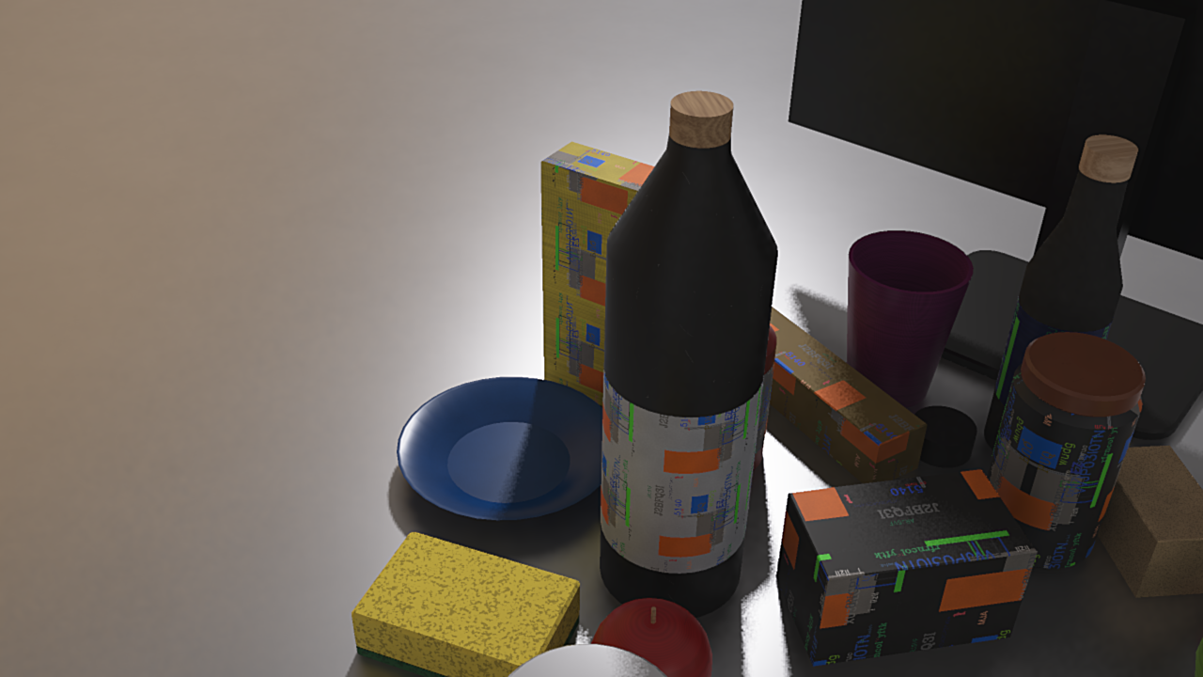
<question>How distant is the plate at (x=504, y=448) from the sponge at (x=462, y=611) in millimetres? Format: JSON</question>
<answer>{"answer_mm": 179}</answer>
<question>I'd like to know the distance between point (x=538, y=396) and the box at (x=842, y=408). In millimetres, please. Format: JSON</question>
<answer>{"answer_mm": 216}</answer>
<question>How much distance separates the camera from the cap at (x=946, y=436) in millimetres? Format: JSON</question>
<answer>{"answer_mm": 825}</answer>
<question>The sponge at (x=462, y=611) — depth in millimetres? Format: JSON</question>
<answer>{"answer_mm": 671}</answer>
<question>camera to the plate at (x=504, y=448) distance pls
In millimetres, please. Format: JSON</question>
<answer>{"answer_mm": 833}</answer>
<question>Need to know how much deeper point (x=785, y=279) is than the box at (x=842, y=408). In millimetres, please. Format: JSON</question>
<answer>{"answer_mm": 209}</answer>
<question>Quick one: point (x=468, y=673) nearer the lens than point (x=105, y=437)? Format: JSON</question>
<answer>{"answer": true}</answer>
